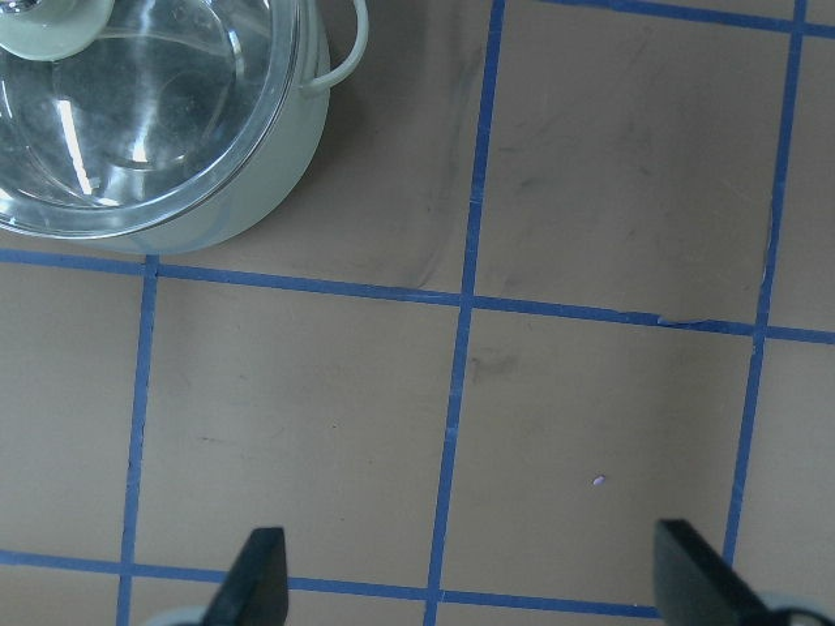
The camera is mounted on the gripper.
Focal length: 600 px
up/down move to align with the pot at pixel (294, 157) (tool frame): 137 millimetres up.
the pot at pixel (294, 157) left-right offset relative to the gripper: 94 millimetres to the left.
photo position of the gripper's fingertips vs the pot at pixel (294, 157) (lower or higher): Lower.
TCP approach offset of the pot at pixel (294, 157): 239 millimetres.
